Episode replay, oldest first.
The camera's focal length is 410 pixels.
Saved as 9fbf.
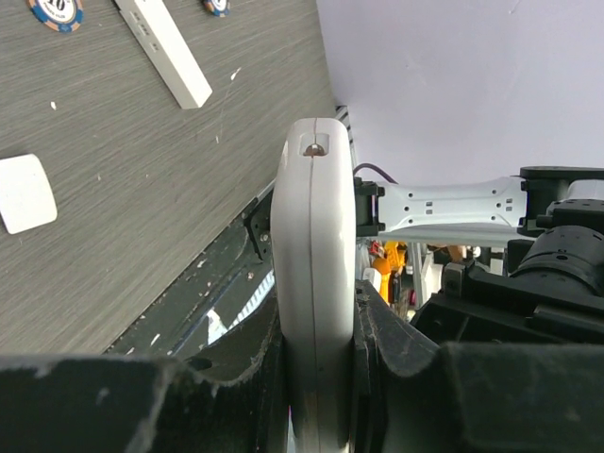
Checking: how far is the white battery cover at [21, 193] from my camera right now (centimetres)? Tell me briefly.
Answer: Roughly 29.0 centimetres from the viewpoint.
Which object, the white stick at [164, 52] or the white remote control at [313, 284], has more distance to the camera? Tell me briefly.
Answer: the white stick
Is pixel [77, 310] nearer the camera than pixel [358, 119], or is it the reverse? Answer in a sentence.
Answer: Pixel [77, 310] sits closer.
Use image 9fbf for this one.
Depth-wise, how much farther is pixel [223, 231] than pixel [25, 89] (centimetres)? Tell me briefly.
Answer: 20.2 centimetres behind.
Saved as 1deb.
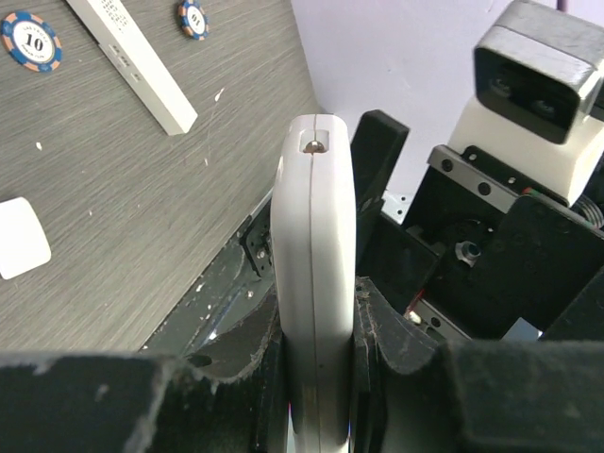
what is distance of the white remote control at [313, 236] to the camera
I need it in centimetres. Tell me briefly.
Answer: Somewhere near 7.6 centimetres.
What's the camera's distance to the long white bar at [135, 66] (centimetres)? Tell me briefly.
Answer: Maybe 36.2 centimetres.
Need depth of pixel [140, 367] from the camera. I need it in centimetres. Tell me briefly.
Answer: About 3.4 centimetres from the camera.
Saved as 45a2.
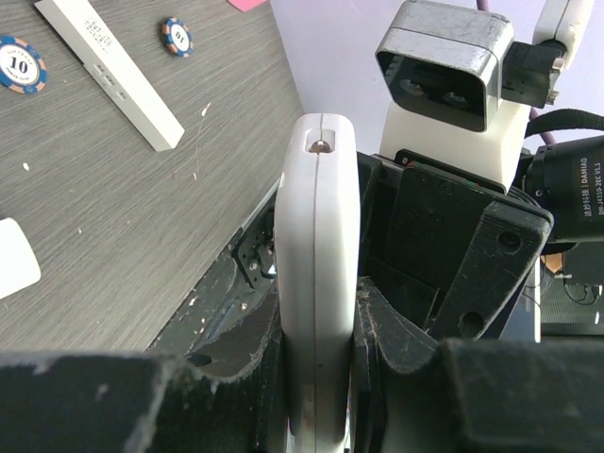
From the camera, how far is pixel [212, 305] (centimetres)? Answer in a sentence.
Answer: I'd estimate 49.1 centimetres.
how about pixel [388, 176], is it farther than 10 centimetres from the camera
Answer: Yes
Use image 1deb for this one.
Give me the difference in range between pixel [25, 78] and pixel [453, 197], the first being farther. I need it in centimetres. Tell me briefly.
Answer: Around 11.4 centimetres deeper.
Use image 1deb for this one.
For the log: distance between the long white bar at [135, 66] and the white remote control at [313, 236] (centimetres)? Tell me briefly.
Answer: Looks like 35.0 centimetres.
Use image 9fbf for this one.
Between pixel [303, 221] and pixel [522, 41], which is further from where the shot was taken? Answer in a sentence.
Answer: I'd go with pixel [522, 41].
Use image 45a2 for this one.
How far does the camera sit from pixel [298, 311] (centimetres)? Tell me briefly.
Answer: 8.5 centimetres, roughly.
